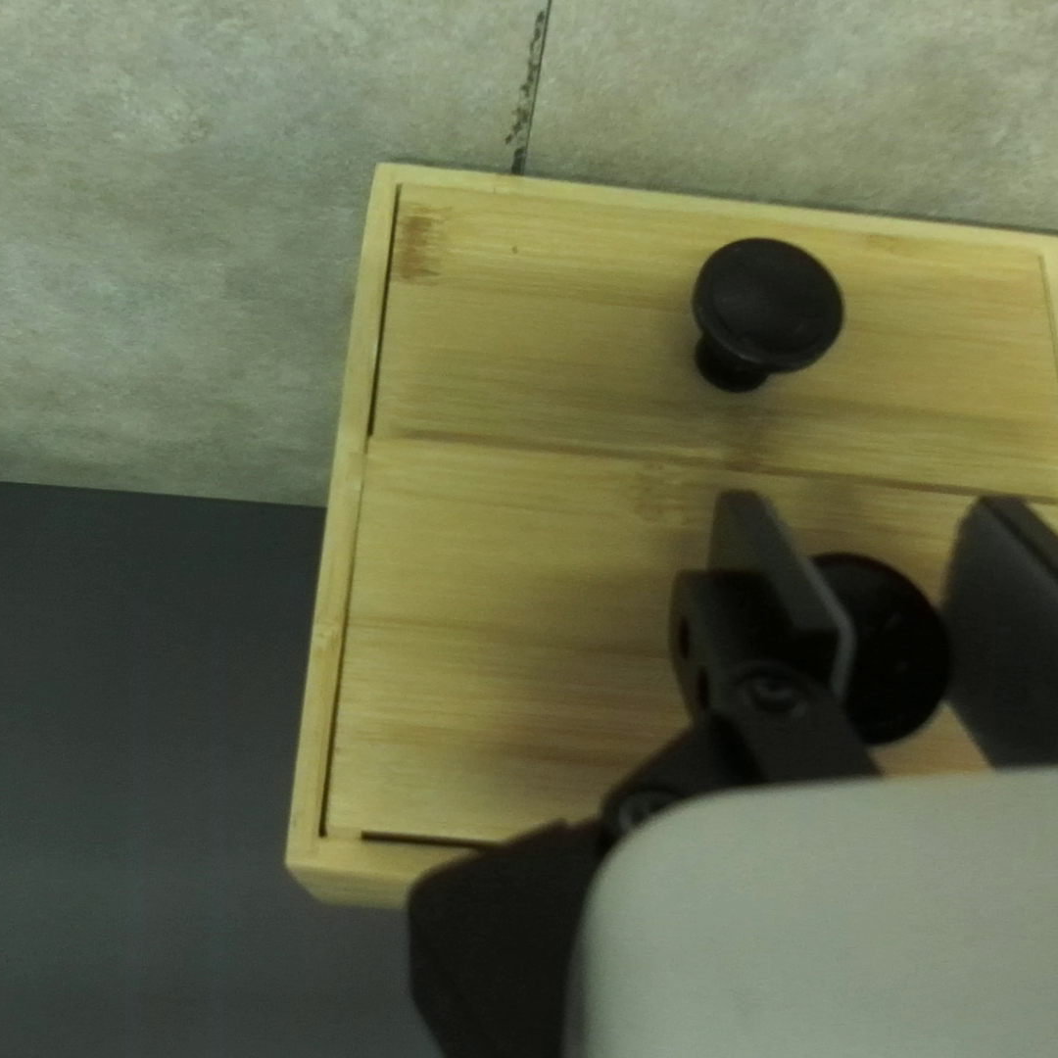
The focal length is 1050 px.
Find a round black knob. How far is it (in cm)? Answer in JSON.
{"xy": [770, 307], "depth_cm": 21.0}
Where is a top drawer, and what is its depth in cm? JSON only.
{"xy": [535, 324], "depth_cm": 22.8}
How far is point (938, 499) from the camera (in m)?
0.21
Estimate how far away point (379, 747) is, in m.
0.18
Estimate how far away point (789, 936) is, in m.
0.07
